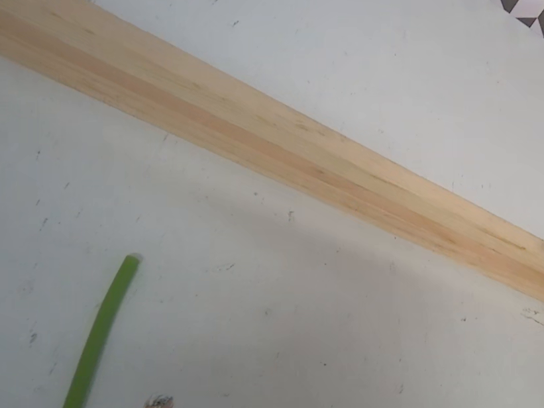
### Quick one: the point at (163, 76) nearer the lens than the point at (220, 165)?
Yes.

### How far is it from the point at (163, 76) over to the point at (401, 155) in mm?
The distance separating the point at (163, 76) and the point at (401, 155) is roughly 142 millimeters.

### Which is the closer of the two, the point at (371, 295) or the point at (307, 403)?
Comparing how far the point at (371, 295) and the point at (307, 403) are from the camera, the nearer is the point at (307, 403).

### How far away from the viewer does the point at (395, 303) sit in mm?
The estimated depth of the point at (395, 303) from the camera is 227 millimeters.

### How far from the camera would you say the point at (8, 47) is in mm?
In this image, the depth of the point at (8, 47) is roughly 231 millimeters.

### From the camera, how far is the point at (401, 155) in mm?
The point at (401, 155) lies at roughly 280 millimeters from the camera.

